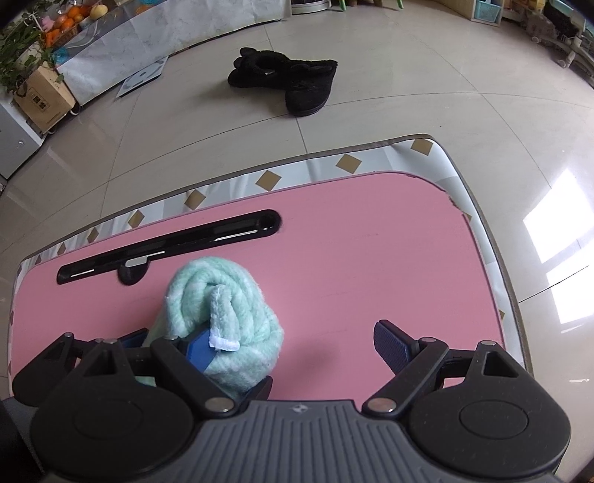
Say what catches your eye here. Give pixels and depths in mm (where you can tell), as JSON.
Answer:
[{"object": "towel", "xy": [222, 308], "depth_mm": 120}, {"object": "cardboard box", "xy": [45, 97]}]

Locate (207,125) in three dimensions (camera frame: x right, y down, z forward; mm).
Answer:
(-260, -378, 692)

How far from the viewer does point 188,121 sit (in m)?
0.718

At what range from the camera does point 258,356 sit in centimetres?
12.7

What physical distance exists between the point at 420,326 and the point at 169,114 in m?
0.945

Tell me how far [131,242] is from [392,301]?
0.792ft

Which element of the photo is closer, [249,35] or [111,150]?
[111,150]

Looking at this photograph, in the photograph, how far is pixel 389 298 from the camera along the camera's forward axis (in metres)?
0.182

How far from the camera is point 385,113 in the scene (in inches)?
23.89

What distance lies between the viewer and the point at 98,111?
3.082ft

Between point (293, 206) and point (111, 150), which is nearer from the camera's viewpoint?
point (293, 206)

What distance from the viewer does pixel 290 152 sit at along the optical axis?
1.949 feet

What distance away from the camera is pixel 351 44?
78.5 centimetres

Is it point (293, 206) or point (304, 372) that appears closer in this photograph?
point (304, 372)

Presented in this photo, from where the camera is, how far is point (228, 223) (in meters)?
0.225

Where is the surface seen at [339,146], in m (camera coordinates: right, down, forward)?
(0.090, -0.248, 0.579)

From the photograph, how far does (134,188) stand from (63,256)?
460 millimetres

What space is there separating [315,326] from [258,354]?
0.208 feet
